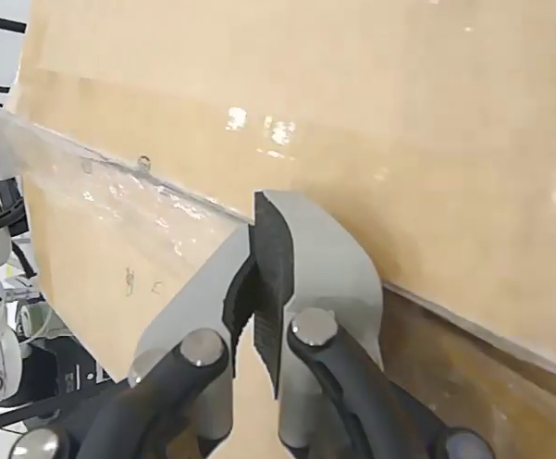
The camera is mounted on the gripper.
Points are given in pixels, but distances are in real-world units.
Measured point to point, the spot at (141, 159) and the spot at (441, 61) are 0.14 m apart.
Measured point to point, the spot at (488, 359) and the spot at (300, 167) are 0.08 m apart.
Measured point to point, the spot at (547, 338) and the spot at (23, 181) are 0.32 m apart.
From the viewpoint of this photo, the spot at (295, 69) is 0.14 m away.
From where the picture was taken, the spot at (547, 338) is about 0.10 m away.
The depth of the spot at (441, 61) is 0.11 m.
